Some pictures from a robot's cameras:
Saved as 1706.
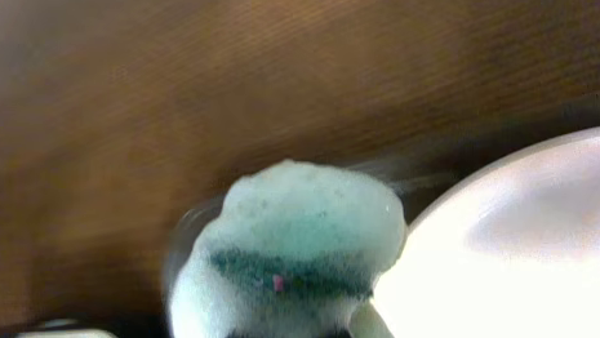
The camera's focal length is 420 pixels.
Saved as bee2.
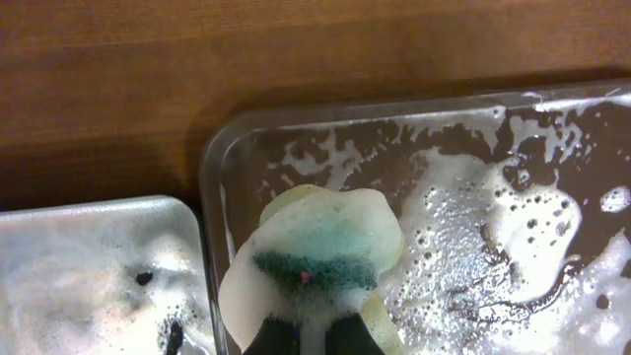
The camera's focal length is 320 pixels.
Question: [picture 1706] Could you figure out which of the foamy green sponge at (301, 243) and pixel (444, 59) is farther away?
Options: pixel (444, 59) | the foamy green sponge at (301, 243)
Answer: pixel (444, 59)

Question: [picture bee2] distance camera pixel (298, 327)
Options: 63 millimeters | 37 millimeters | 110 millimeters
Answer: 63 millimeters

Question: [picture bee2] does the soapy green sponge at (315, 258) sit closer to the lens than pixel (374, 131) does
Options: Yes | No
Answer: Yes

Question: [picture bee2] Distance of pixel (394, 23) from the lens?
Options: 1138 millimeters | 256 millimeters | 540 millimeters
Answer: 256 millimeters

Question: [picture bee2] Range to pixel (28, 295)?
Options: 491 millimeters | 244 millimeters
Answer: 244 millimeters

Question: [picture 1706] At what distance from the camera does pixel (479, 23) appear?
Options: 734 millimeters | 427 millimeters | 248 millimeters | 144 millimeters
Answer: 144 millimeters

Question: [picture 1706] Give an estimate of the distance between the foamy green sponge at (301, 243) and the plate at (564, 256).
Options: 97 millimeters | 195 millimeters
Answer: 97 millimeters

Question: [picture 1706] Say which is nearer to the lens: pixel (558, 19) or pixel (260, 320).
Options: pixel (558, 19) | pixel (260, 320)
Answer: pixel (260, 320)

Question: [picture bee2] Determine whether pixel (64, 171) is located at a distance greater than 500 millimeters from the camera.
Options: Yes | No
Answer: No

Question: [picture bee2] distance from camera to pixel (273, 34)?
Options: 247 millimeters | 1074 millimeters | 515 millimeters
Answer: 247 millimeters

